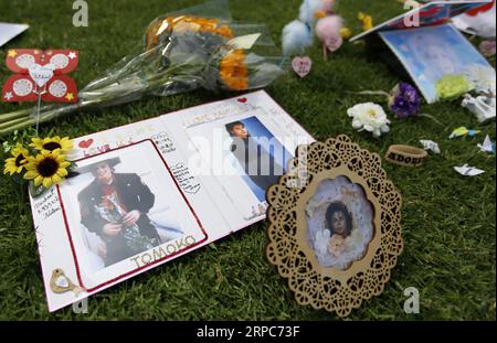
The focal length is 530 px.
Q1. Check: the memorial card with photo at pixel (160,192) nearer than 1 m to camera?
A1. Yes.

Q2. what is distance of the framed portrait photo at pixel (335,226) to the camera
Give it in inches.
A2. About 25.0 in.

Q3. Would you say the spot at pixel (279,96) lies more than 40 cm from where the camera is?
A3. Yes.

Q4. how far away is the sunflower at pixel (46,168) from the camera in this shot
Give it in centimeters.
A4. It's about 69.3 cm away.

